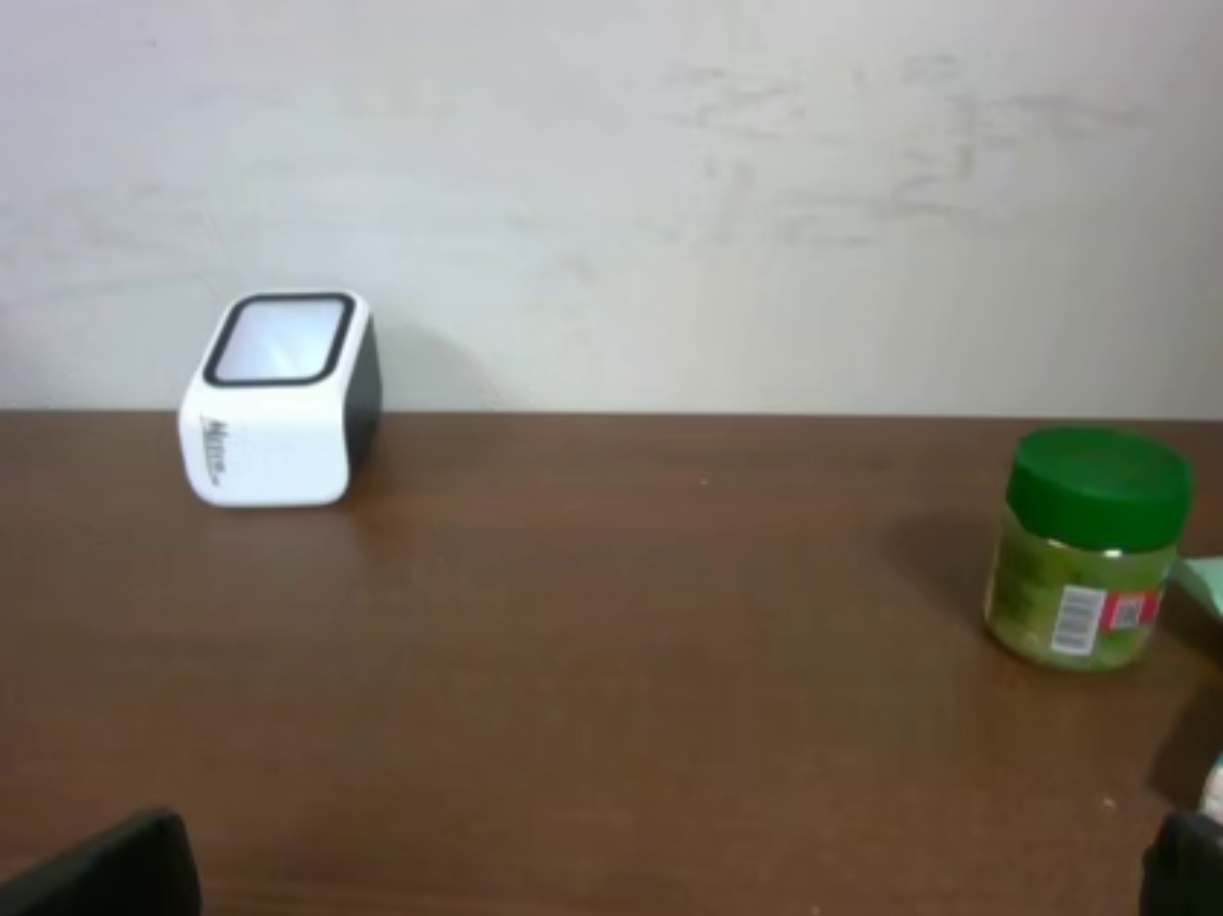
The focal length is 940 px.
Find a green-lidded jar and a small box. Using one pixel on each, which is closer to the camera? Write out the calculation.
Green-lidded jar: at (1102, 482), depth ≈ 35.1 cm
Small box: at (282, 401), depth ≈ 50.3 cm
Compare the depths: 35.1 < 50.3
Answer: green-lidded jar
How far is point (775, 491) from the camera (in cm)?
53.7
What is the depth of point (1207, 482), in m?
0.534
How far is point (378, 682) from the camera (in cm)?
39.4
